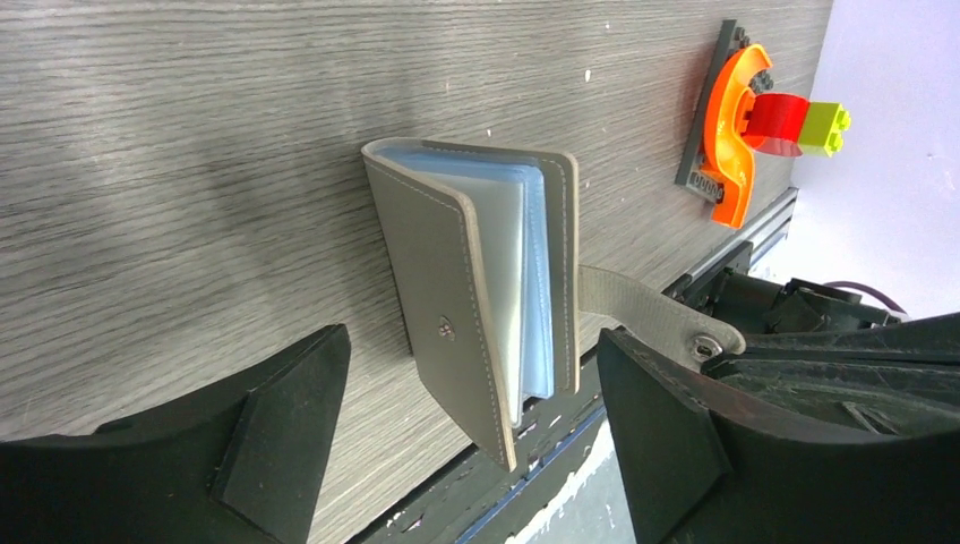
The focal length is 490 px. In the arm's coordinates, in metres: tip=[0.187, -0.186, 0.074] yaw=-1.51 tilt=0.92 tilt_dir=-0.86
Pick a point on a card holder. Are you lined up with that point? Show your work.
Card holder: at (498, 265)
Where the gripper would land if it went straight down: (469, 333)
Gap right in the picture: about 0.016 m
Gap up in the picture: about 0.017 m
Picture right, in the arm's axes = (cos(yaw), sin(yaw)) = (cos(-1.51), sin(-1.51)) = (0.061, -0.998)
Picture up, in the arm's axes = (-sin(yaw), cos(yaw)) = (0.998, 0.061)
Move = gap right * picture right + gap up * picture up = 0.016 * (0.061, -0.998) + 0.017 * (0.998, 0.061) = (0.018, -0.015) m
Target = tip + move = (0.187, -0.186) + (0.018, -0.015) = (0.205, -0.201) m
Length of the move = sqrt(0.018^2 + (-0.015)^2) = 0.023 m
Lined up (within 0.02 m)? 0.023 >= 0.02, so no
